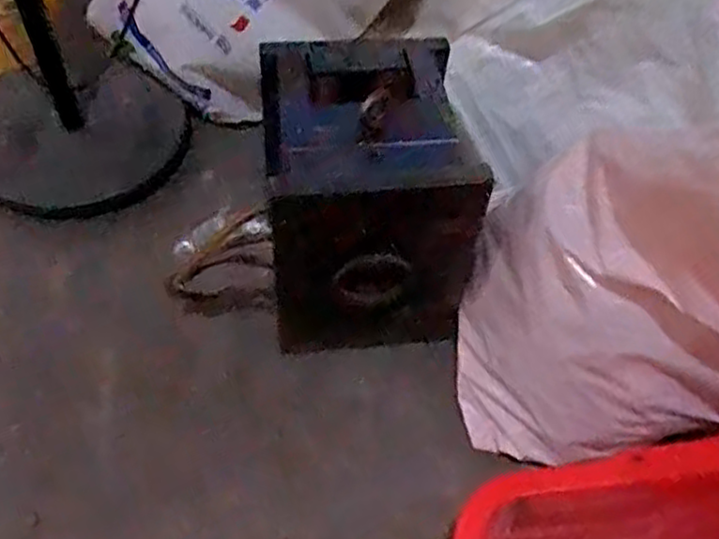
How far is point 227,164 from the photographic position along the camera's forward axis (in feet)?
3.731

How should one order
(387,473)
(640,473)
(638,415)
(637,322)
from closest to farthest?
1. (640,473)
2. (637,322)
3. (638,415)
4. (387,473)

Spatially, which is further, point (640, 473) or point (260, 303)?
point (260, 303)

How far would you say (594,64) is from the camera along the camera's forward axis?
3.411 ft

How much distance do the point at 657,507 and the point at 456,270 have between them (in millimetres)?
383

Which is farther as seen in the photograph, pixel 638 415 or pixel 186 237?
pixel 186 237

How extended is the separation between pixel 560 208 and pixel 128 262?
24.75 inches

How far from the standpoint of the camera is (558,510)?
0.657 m

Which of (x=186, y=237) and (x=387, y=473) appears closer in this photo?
(x=387, y=473)

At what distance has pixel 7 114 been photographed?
1.170 m

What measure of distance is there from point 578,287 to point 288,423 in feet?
1.482

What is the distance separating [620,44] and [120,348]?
2.708 feet

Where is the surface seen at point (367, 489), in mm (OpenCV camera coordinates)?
(11, 290, 955)

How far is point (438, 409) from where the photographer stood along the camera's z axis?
959mm

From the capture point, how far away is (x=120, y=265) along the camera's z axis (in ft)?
3.510

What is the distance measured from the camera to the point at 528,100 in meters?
1.085

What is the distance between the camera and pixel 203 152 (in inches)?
46.12

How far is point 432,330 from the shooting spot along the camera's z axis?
0.988m

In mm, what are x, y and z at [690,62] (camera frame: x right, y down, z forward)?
(459, -287, 1006)

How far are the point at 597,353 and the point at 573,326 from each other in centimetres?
3.7

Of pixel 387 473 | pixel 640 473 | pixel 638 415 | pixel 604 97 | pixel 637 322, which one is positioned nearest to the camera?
pixel 640 473

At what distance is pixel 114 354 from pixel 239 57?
469 mm

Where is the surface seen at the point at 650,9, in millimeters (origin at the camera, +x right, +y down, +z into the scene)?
(394, -351, 980)
